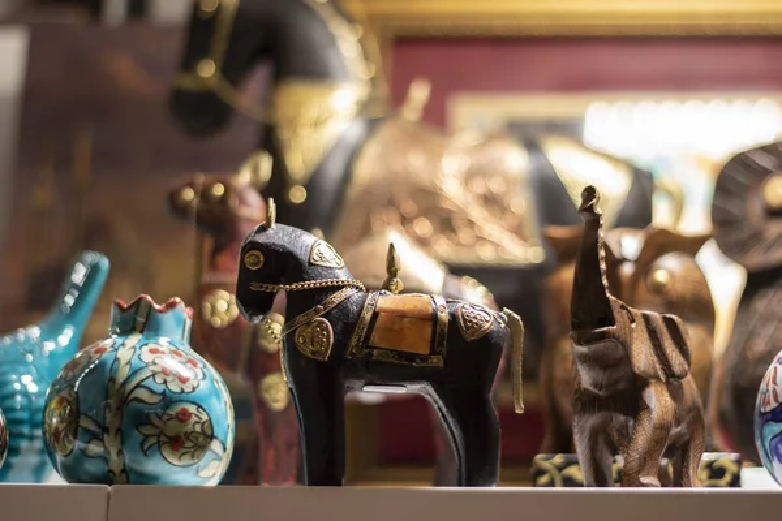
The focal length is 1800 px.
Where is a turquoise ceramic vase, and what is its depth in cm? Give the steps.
Pixel: (141, 405)
Endpoints: (69, 481), (192, 310)
Span in the image = √((192 - 69)² + (481 - 310)²) = 211 px
Actual span ≈ 9.6 cm
Depth = focal length × actual span / span in the image = 1800 × 9.6 / 211 = 81.9 cm
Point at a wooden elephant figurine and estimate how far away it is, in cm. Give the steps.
Pixel: (628, 379)
Endpoints: (584, 189), (657, 486)
Span in the image = √((657 - 584)² + (486 - 189)²) = 306 px
Actual span ≈ 14.1 cm
Depth = focal length × actual span / span in the image = 1800 × 14.1 / 306 = 82.9 cm
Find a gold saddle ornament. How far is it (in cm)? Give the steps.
Pixel: (402, 328)
Endpoints: (355, 331), (447, 327)
Span in the image = √((447 - 355)² + (331 - 327)²) = 92 px
Actual span ≈ 4.3 cm
Depth = focal length × actual span / span in the image = 1800 × 4.3 / 92 = 84.1 cm
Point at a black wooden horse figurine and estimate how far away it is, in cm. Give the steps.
Pixel: (377, 349)
Endpoints: (241, 268), (497, 422)
Span in the image = √((497 - 241)² + (422 - 268)²) = 299 px
Actual span ≈ 13.7 cm
Depth = focal length × actual span / span in the image = 1800 × 13.7 / 299 = 82.5 cm
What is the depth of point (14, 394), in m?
0.880
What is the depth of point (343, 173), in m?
1.334
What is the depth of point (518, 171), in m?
1.346
